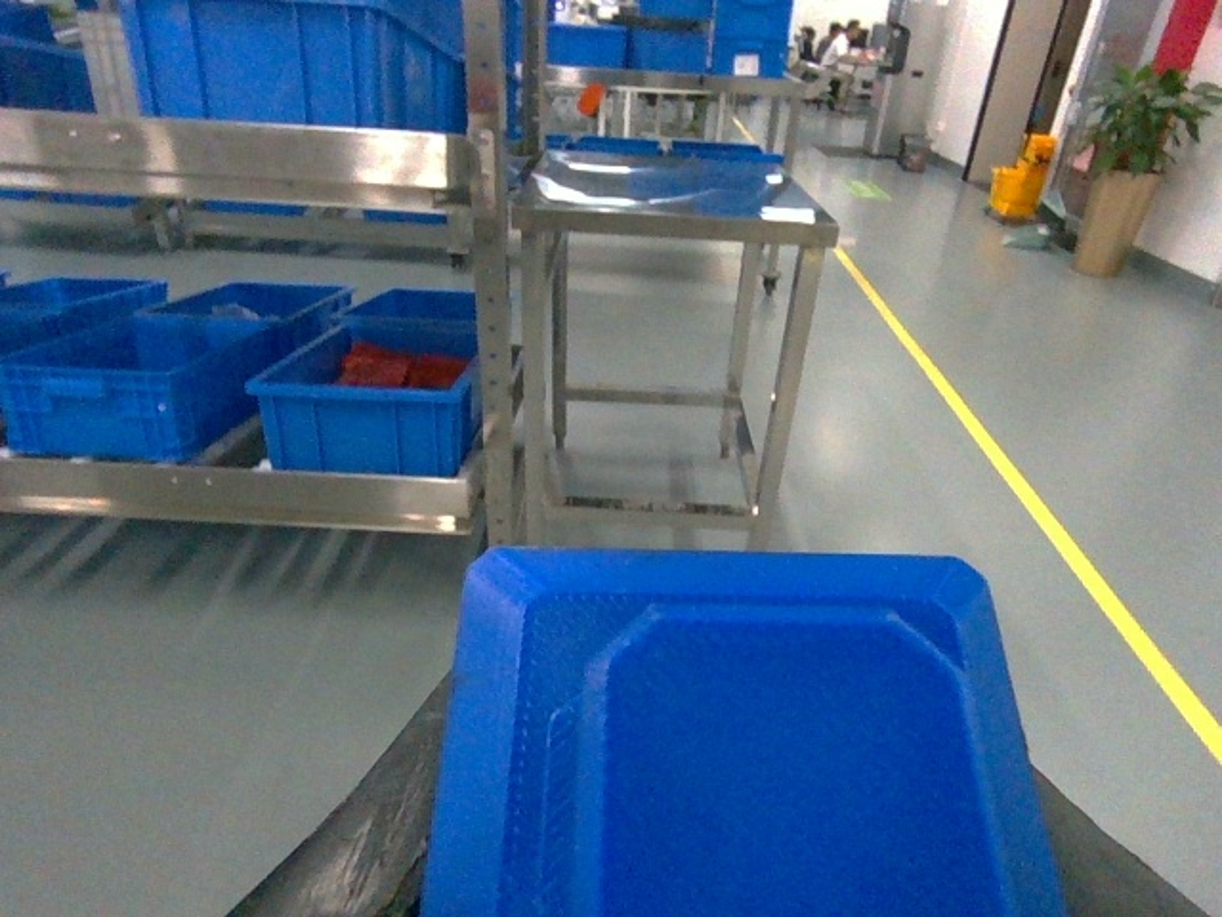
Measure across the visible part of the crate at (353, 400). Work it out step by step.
Actual span ≈ 37.0 cm
Edges: (258, 400), (480, 400)
Apparent span = 480 − 258 = 222 px
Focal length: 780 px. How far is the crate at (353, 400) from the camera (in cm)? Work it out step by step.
Depth = focal length × actual span / apparent span = 780 × 37.0 / 222 = 130.0 cm
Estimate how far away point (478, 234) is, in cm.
120.8
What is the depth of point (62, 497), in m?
1.321
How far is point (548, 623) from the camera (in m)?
0.067
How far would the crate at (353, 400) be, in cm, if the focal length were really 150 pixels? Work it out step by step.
Depth = focal length × actual span / apparent span = 150 × 37.0 / 222 = 25.0 cm
